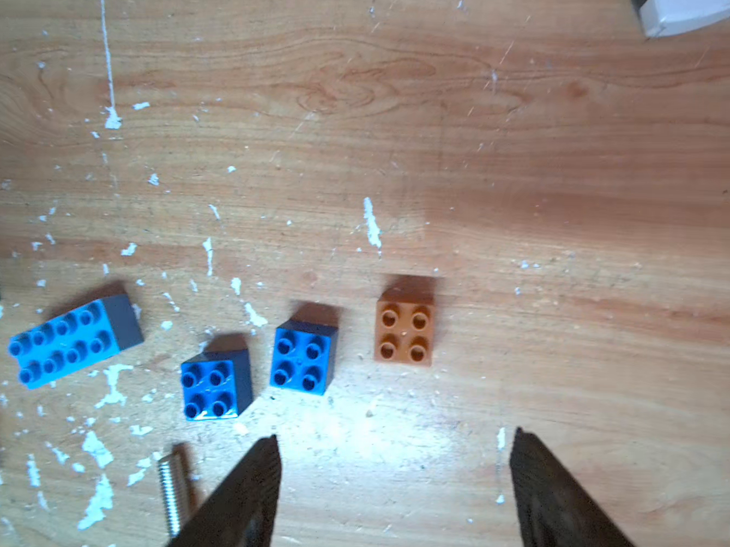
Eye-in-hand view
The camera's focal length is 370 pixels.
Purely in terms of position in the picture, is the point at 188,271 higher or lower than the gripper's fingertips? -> higher
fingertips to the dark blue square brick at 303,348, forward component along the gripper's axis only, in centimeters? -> 9.4
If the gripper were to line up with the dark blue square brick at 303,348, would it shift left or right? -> left
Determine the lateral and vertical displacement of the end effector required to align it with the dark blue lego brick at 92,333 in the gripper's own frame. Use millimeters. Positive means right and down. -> (-178, 50)
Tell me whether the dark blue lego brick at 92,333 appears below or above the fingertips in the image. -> above
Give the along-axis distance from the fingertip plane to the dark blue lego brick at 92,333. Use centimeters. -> 10.6
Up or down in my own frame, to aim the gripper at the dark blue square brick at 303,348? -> down
